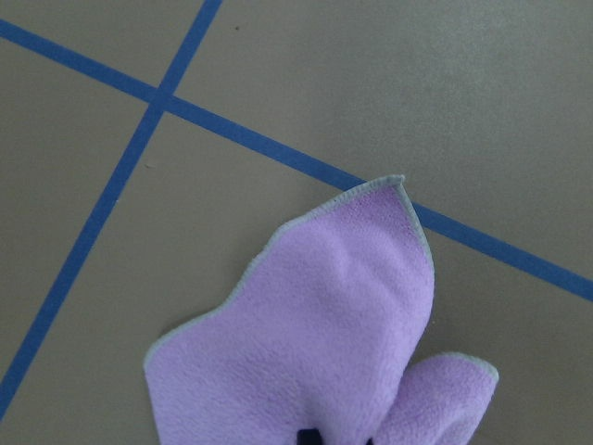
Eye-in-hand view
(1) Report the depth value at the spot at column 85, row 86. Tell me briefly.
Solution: The distance between the lens and the spot at column 85, row 86 is 0.249 meters.
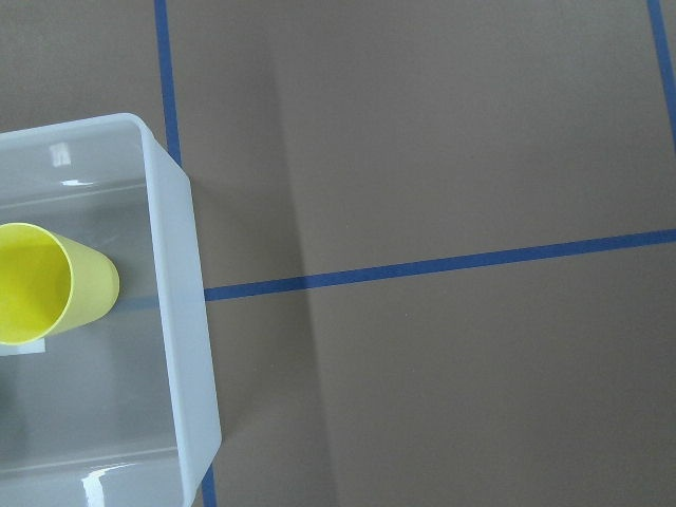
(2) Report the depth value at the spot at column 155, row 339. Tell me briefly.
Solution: The distance between the lens and the spot at column 155, row 339 is 0.387 meters.
